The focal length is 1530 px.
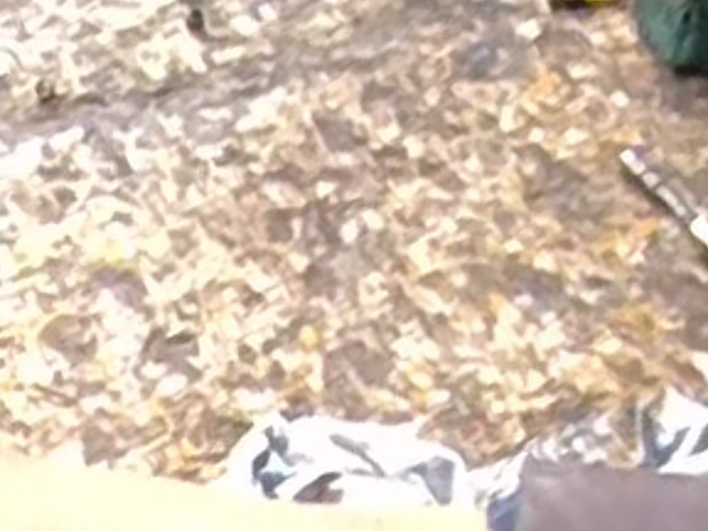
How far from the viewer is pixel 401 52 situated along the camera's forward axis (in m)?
0.88

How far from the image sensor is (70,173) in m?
0.80

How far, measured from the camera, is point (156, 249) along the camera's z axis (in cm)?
78.1

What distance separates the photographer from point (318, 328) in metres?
0.77

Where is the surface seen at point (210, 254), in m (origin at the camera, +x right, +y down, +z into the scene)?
(-0.074, -0.006, 0.784)

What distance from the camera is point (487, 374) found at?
77.1 centimetres

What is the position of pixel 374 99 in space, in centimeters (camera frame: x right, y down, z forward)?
(1.2, -9.3, 86.1)

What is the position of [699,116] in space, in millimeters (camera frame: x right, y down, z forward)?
(193, -84, 881)

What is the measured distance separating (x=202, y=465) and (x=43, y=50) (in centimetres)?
27.1

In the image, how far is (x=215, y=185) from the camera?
2.662 feet

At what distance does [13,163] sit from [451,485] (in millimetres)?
292

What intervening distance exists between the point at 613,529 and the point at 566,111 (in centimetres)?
65.2

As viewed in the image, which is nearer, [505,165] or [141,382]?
[141,382]

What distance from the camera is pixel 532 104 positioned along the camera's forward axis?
0.87 meters

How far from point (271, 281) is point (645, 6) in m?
0.28

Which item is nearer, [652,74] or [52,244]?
[52,244]

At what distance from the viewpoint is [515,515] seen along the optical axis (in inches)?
9.33

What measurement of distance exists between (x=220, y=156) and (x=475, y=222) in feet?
0.46

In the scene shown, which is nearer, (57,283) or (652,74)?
(57,283)

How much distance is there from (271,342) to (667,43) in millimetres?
290

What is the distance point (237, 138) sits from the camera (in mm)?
833
